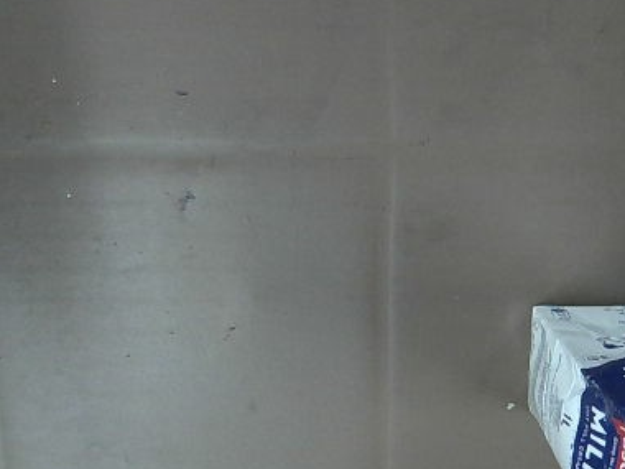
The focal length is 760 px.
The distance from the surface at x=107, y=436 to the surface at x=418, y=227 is 232 mm.
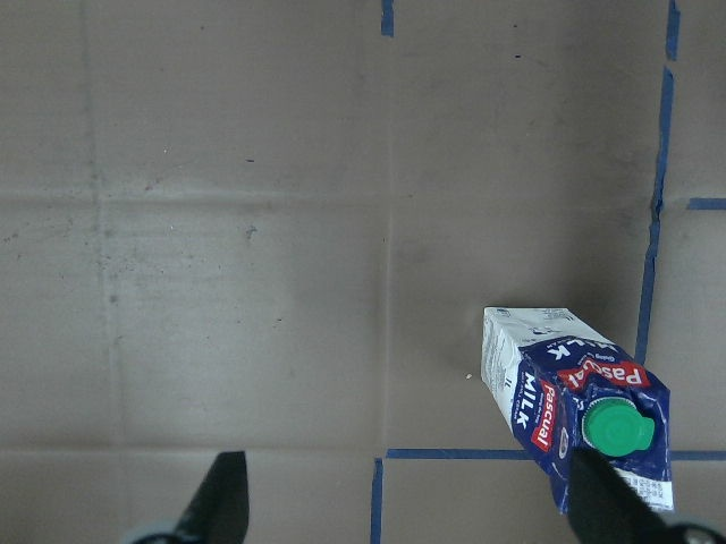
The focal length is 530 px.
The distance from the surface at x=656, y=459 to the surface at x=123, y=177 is 436 mm.
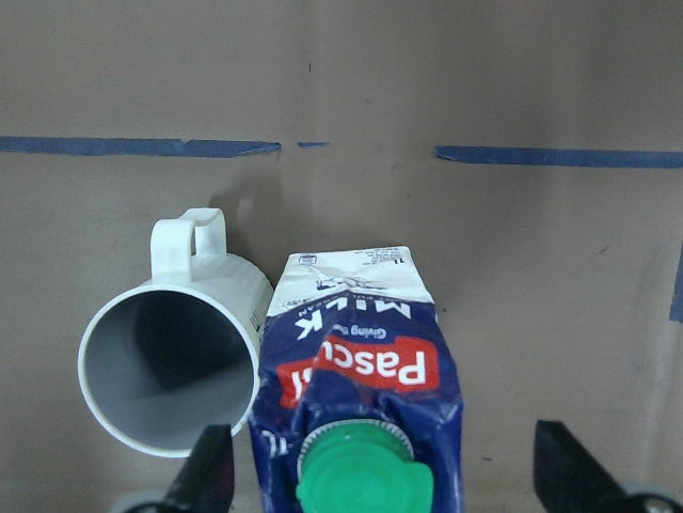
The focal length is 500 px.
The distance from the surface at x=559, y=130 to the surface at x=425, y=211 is 90 mm.
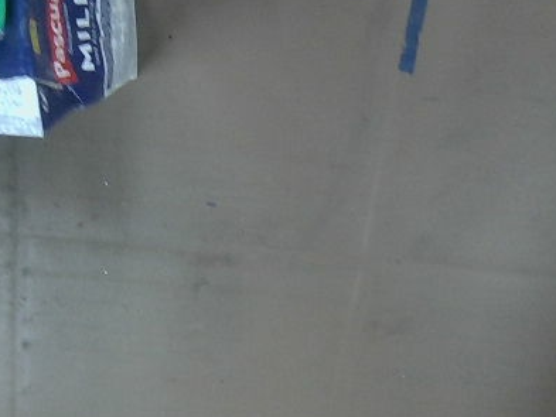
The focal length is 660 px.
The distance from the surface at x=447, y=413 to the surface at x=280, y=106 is 270 mm.
